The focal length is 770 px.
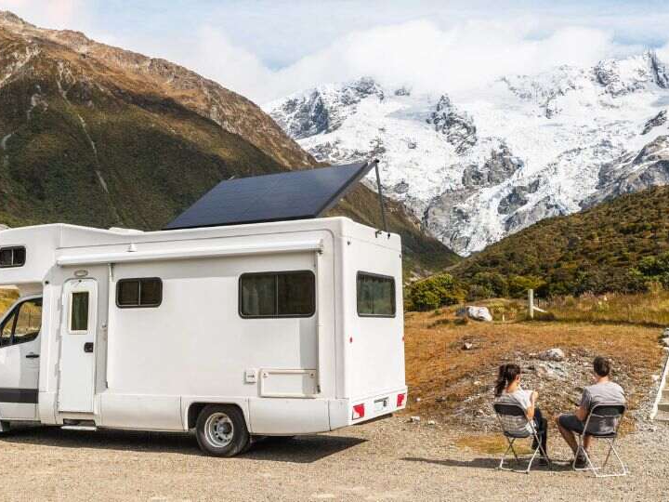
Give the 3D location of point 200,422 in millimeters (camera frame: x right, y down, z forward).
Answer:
(-1867, 2383, 10749)

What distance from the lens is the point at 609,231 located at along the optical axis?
51402 mm

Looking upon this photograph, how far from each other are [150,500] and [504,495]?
374cm

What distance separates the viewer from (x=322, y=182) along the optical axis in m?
12.1

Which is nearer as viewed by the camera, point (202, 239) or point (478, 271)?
point (202, 239)

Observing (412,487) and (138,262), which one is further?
(138,262)

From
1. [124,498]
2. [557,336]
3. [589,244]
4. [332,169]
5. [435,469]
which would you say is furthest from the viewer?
[589,244]

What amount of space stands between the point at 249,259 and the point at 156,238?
162 centimetres

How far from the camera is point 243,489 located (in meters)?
8.64

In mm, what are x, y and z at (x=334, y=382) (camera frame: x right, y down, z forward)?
(5, 1672, 9844)

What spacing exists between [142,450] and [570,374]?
8088 millimetres

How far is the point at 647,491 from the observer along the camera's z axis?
851cm

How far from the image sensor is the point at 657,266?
123 ft

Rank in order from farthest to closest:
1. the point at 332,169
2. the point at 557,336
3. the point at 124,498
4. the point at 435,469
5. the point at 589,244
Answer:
the point at 589,244 > the point at 557,336 > the point at 332,169 > the point at 435,469 > the point at 124,498

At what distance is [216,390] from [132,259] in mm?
2340

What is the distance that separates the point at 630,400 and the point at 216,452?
7614 mm

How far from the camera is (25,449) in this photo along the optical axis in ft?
37.5

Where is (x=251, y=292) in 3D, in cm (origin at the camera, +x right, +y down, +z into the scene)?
(-114, 56, 1056)

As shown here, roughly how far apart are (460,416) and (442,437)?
3.41 ft

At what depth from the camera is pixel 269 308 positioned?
10.4 m

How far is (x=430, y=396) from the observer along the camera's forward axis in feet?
48.1

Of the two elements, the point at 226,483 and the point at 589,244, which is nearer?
the point at 226,483

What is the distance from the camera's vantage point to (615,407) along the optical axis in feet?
29.8
